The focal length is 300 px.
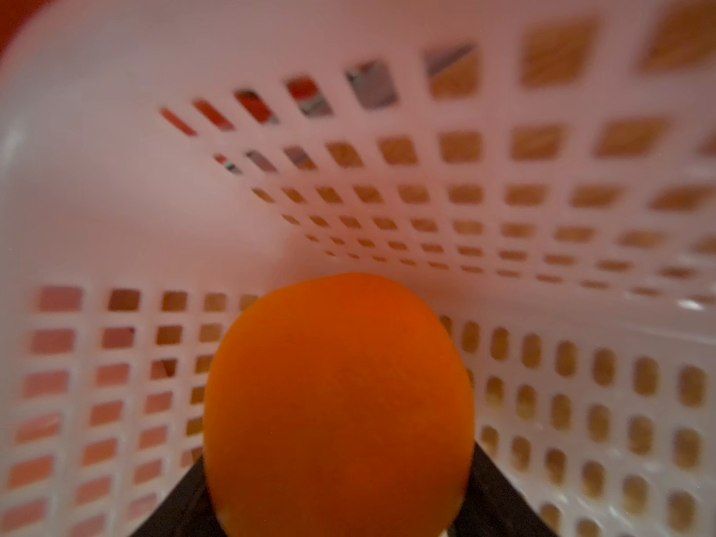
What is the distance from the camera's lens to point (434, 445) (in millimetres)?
66

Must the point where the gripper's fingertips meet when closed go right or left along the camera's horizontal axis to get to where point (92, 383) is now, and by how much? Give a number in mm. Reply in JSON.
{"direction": "left", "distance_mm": 69}

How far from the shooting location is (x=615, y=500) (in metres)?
0.09

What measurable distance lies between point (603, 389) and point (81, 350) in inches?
5.89

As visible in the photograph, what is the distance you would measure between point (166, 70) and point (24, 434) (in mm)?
90

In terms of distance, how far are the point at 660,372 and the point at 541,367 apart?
29mm

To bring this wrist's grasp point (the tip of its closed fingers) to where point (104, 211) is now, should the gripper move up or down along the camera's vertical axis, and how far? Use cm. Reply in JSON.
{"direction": "up", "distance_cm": 6.1}

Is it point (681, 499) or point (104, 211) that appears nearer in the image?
point (104, 211)

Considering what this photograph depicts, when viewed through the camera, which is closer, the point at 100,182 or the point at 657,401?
the point at 100,182

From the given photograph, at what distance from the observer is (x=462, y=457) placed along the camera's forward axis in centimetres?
6.9

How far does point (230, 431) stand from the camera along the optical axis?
0.07 meters

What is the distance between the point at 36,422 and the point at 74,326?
0.03 meters

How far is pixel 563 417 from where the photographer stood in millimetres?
100

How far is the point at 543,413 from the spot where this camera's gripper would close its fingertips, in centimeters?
6.4

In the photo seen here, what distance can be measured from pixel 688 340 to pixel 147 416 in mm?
162

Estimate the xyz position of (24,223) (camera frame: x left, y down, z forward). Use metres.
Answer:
(0.071, -0.009, 0.060)

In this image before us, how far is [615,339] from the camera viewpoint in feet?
0.31

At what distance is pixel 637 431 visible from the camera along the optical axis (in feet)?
0.30

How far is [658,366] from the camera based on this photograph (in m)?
0.09

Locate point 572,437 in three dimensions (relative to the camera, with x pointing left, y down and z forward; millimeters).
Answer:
(-66, 49, 98)

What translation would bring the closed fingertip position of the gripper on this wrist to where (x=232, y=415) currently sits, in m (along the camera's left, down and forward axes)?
(0.024, -0.018, -0.031)

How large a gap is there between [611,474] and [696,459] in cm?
2.0

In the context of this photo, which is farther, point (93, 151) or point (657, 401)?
point (657, 401)

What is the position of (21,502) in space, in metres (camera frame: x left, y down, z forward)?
(0.083, 0.054, 0.072)

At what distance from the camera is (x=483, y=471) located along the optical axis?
0.239ft
